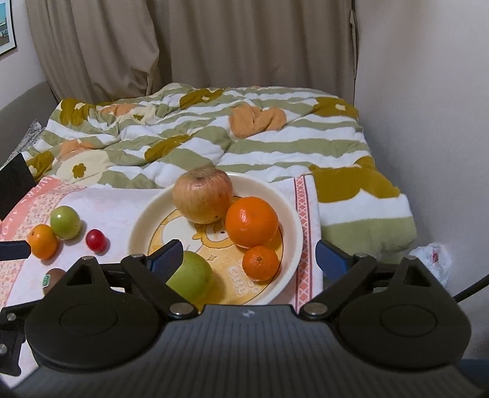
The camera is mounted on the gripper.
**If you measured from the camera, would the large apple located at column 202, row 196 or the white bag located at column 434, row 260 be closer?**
the large apple

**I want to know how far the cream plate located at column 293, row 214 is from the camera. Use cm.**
25.1cm

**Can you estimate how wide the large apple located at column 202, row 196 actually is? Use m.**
0.072m

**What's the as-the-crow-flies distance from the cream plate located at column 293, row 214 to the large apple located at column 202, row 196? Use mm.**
103mm

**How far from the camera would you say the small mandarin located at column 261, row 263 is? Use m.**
0.211m

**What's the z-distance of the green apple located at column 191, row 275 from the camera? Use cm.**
18.7cm

